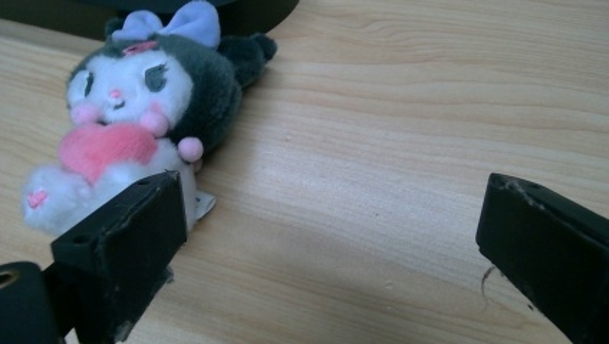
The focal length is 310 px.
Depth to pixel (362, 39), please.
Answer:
Estimated at 7.7 in.
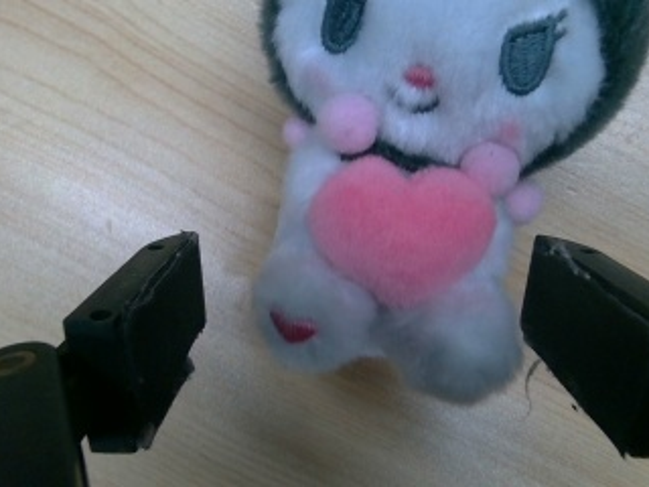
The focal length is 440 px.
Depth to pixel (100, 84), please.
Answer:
Estimated at 4.7 in.
